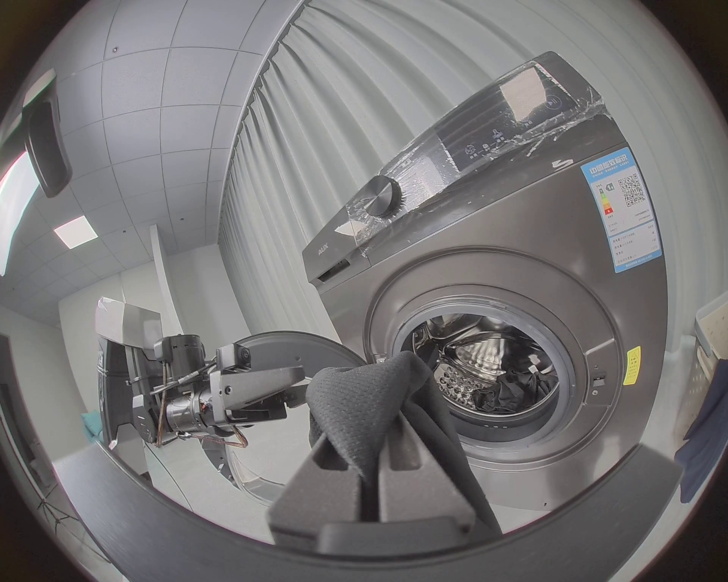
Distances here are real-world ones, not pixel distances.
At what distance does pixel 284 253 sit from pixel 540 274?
5.601 feet

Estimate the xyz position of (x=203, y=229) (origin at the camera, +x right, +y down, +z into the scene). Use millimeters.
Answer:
(-2998, -1127, 2924)

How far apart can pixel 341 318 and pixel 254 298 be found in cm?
268.2

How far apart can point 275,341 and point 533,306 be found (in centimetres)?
41.5

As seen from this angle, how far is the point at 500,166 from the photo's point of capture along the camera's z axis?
15.5 centimetres

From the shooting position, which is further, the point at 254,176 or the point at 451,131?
the point at 254,176

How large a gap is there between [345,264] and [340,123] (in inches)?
37.86

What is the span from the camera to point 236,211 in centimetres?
228.0

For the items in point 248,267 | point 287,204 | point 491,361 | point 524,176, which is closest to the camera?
point 524,176

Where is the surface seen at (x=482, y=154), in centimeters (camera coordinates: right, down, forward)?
(12.1, -14.0, 15.9)

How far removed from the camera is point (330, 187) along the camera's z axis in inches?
39.91

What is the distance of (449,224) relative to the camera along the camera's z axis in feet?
0.715

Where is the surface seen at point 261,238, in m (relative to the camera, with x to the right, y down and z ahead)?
(-1.076, -0.543, 1.862)

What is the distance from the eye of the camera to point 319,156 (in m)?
0.996

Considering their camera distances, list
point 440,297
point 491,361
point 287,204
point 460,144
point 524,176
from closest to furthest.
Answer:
point 524,176
point 460,144
point 440,297
point 491,361
point 287,204

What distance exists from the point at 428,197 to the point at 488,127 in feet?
0.345

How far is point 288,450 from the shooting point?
3.098ft

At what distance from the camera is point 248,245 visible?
87.95 inches

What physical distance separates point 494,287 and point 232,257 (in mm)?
3802

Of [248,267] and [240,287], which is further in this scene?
[240,287]

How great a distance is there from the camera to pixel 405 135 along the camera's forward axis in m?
0.696

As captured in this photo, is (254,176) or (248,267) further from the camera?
(248,267)

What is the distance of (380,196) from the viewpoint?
252mm
